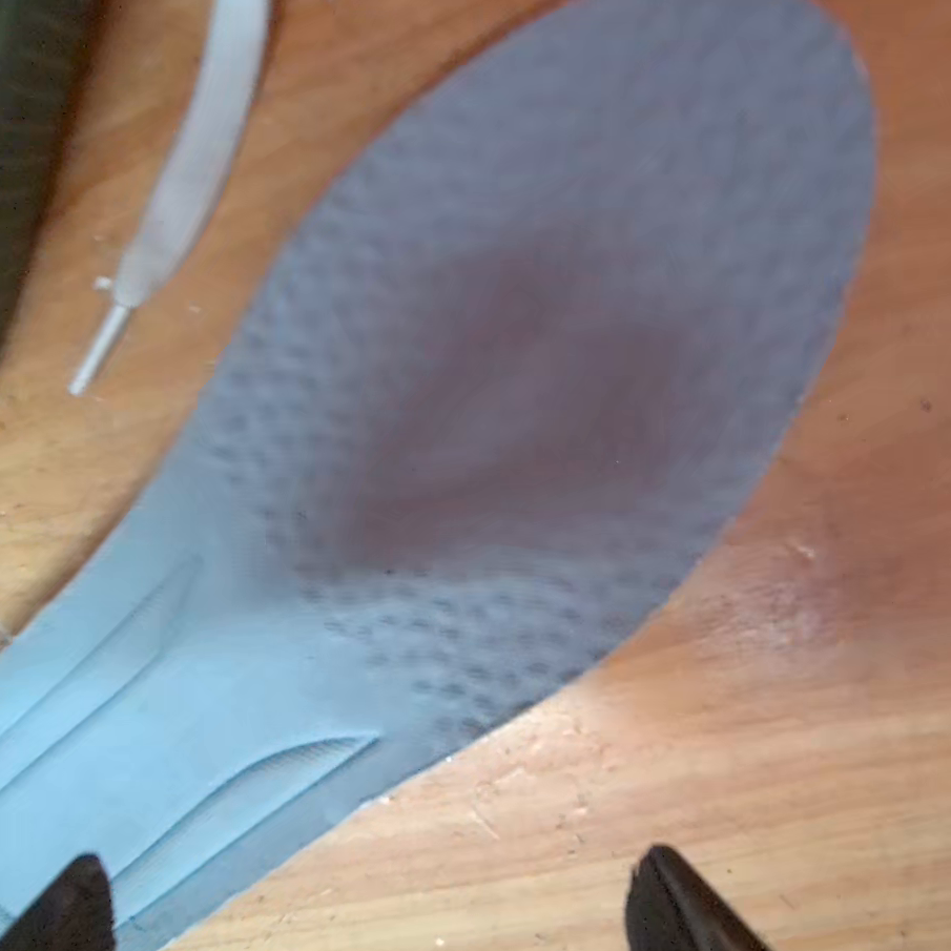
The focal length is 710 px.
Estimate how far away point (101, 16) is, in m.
0.124
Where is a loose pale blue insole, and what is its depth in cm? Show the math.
Position in the image: (480, 365)
Edges: (214, 372), (604, 657)
Size in the image = √((604 − 214)² + (657 − 372)²) = 483 px
True size ≈ 8.2 cm
Depth = focal length × true size / size in the image = 710 × 8.2 / 483 = 12.1 cm
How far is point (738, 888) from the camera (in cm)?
13.5
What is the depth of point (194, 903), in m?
0.149
